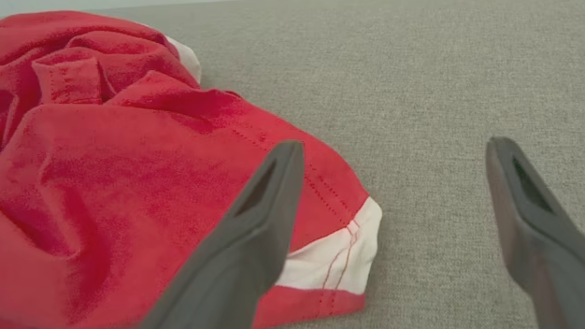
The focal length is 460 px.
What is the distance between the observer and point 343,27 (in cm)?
36.8

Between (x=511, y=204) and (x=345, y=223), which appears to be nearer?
(x=511, y=204)

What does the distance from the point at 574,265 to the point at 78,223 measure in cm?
18.3

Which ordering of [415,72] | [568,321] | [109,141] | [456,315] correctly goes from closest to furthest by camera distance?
[568,321], [456,315], [109,141], [415,72]

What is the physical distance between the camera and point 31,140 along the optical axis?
0.21 meters

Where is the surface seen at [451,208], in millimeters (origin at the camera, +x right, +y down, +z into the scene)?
(73, 21, 203)

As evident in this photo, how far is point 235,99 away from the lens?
22.9cm

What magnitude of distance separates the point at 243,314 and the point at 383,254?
12.7cm

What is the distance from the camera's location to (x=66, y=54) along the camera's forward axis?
9.60 inches

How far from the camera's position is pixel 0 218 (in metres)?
0.20

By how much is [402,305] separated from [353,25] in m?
0.25

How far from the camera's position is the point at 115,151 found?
208mm

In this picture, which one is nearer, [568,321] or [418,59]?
[568,321]

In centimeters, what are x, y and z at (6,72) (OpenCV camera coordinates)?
(-13.9, -4.7, 26.3)

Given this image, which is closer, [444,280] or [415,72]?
[444,280]

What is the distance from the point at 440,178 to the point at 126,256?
13.8cm

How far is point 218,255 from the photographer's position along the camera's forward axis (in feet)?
0.27

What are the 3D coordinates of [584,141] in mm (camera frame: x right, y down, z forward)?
(148, -11, 208)

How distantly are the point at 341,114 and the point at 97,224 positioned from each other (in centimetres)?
13.5

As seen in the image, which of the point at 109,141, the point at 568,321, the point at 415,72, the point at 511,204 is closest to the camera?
the point at 568,321

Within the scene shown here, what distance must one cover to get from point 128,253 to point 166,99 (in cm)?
6.8

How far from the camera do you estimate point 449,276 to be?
18.1 centimetres

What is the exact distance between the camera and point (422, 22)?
347 millimetres
